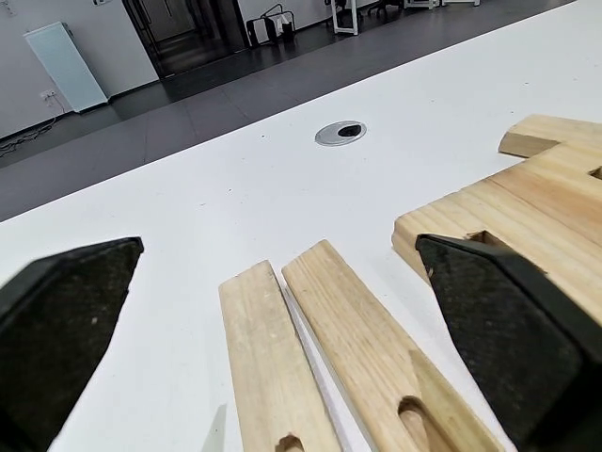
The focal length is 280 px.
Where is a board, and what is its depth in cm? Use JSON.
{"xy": [283, 414], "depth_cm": 12.3}
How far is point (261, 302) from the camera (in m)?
0.175
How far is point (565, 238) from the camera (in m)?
0.147
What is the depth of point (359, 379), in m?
0.124
